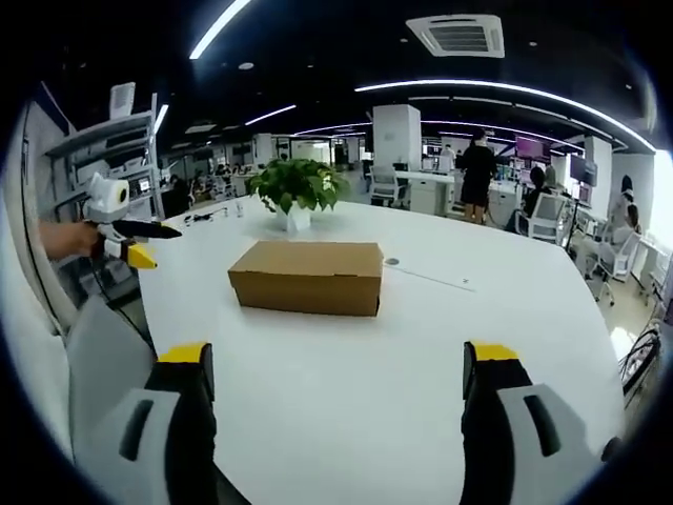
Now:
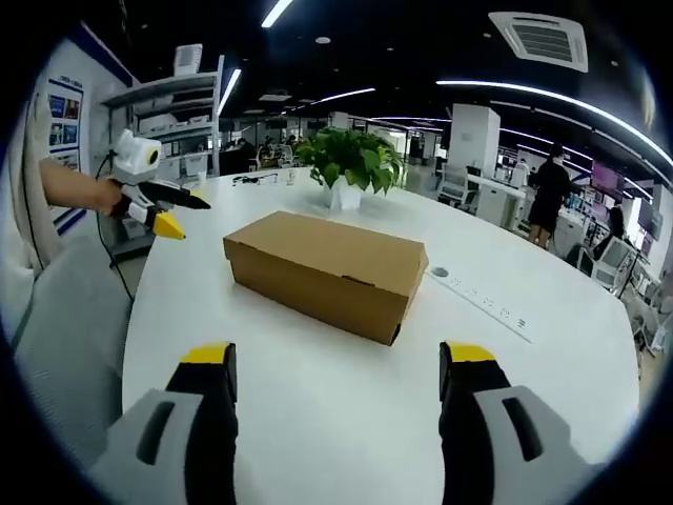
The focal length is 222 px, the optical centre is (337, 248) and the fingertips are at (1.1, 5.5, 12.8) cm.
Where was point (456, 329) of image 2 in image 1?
[417, 298]
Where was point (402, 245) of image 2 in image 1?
[360, 247]
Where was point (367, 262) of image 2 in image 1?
[342, 263]
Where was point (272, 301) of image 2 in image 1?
[275, 310]
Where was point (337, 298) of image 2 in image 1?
[330, 292]
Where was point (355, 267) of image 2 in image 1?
[336, 268]
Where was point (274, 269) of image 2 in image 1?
[276, 285]
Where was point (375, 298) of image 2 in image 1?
[359, 284]
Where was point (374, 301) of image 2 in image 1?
[358, 286]
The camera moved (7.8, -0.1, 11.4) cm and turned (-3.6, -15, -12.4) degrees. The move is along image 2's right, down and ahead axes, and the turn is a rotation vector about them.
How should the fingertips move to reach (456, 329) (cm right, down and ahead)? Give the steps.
Match in image 1: (417, 298)
Lens distortion: too large to triangulate
Depth: about 29.1 cm
Right of the camera: about 18.5 cm
Down from the camera: about 12.5 cm
From the fingertips = (right, down, depth) - fingertips = (18.5, 12.5, 29.1) - (1.1, 5.5, 12.8) = (17.4, 7.0, 16.3) cm
Between the fingers? no
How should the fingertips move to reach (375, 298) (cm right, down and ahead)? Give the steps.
Match in image 1: (359, 284)
Lens distortion: small
Without the rotation = (359, 284) rotated by (3.6, 15, 12.4) degrees = (412, 282)
Shift in x = 412 - 375 = 37 px
Pixels from centre = 412 - 337 = 75 px
Depth = (focal length * move right - pixels from centre * move ahead) / shift = (222 * 7.8 - 75 * 11.4) / 37 = (1731.6 - 855) / 37 = 876.6 / 37 = 23.7 cm
Right of the camera: about 4.2 cm
Down from the camera: about 5.4 cm
From the fingertips = (right, down, depth) - fingertips = (4.2, 5.4, 23.7) - (1.1, 5.5, 12.8) = (3.1, -0.1, 10.9) cm
Between the fingers? no
